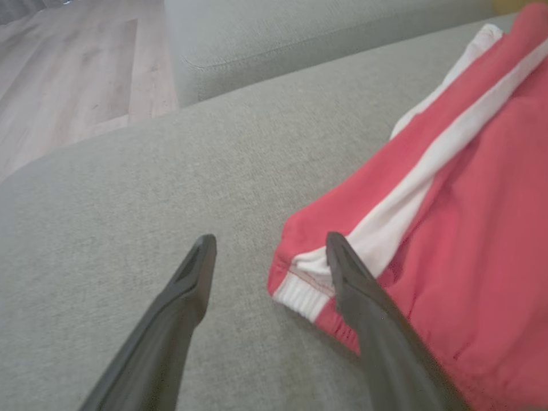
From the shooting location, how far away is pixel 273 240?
6.00 inches

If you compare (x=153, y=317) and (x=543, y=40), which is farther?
(x=543, y=40)

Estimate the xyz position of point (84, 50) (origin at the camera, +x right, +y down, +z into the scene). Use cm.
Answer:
(-108.8, -89.2, 158.0)

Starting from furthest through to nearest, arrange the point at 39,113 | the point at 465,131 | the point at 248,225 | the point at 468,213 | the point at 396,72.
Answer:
the point at 39,113, the point at 396,72, the point at 248,225, the point at 465,131, the point at 468,213

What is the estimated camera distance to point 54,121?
1.09 meters

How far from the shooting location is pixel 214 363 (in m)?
0.12

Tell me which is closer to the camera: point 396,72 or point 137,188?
point 137,188

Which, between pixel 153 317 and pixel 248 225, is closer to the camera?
pixel 153 317

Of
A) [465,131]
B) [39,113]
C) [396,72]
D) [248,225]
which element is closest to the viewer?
[465,131]

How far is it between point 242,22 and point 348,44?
6.61 inches

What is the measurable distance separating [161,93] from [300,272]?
1170 mm

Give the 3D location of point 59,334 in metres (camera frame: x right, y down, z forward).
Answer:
(-0.116, 0.069, 0.141)

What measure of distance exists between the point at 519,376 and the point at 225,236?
0.13 m

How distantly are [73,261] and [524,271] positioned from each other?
0.732ft

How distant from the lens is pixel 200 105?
0.900ft

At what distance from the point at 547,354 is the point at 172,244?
164 millimetres

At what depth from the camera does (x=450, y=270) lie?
0.09m

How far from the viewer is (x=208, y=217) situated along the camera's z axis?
172mm

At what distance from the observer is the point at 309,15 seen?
0.43 m

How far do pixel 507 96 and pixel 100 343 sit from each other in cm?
24.8

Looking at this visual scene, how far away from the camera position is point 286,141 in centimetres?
20.5

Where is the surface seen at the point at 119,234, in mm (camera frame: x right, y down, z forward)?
(-100, 19, 178)

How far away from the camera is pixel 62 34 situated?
1.90m
